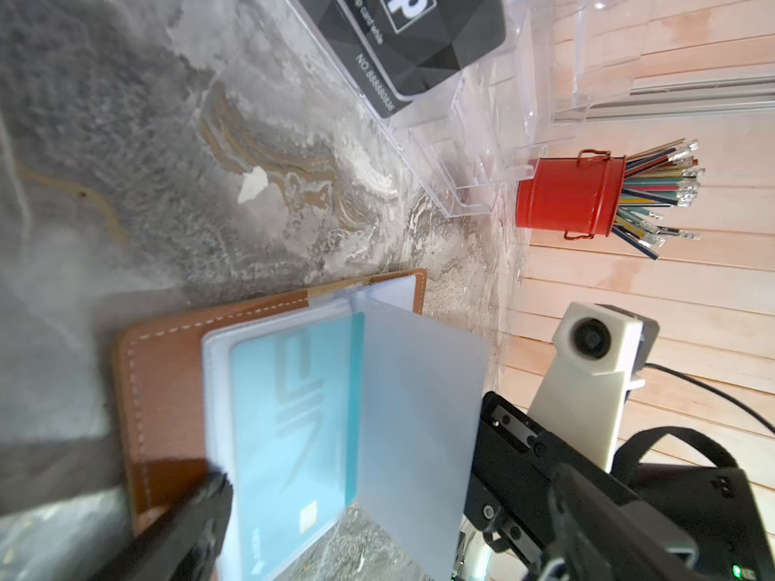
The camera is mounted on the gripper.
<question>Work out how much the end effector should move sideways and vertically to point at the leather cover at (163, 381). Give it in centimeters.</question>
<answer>5.4 centimetres left / 3.5 centimetres up</answer>
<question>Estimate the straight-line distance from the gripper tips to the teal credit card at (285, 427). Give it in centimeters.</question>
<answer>~4.1 centimetres</answer>
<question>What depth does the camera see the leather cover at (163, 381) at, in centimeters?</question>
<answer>~8.0 centimetres</answer>
